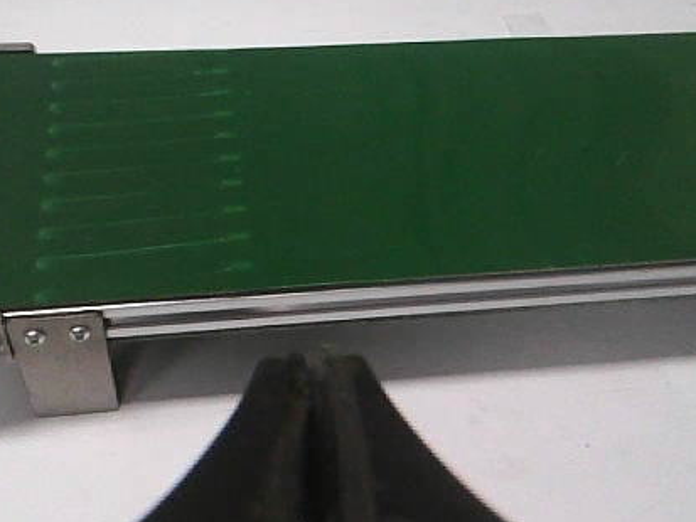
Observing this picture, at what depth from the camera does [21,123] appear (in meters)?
0.353

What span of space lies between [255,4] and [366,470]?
0.501 meters

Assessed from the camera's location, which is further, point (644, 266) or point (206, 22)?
point (206, 22)

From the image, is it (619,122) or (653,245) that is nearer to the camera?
(653,245)

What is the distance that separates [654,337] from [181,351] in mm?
224

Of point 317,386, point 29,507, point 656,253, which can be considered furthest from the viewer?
point 656,253

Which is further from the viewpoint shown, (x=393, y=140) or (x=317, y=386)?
(x=393, y=140)

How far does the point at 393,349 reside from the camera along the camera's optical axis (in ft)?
1.264

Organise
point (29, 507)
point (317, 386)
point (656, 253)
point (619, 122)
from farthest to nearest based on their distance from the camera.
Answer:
point (619, 122), point (656, 253), point (29, 507), point (317, 386)

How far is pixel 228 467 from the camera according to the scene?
86mm

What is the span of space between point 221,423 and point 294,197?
0.101m

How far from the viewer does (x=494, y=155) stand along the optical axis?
0.370 metres

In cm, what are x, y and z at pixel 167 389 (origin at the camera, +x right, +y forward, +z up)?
(-7.8, 35.9, -5.6)

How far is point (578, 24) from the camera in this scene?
0.567 meters

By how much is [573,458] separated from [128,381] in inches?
7.59

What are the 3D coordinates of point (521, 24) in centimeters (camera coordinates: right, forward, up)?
(11.8, 56.2, 16.1)

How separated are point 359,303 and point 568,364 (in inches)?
4.80

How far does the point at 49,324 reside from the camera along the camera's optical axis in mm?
297

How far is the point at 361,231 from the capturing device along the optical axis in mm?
334

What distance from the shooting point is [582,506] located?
347 mm

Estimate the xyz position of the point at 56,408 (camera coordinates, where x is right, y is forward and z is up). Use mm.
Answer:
(-120, 340, -61)

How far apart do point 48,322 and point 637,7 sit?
0.473m

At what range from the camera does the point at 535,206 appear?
353 mm
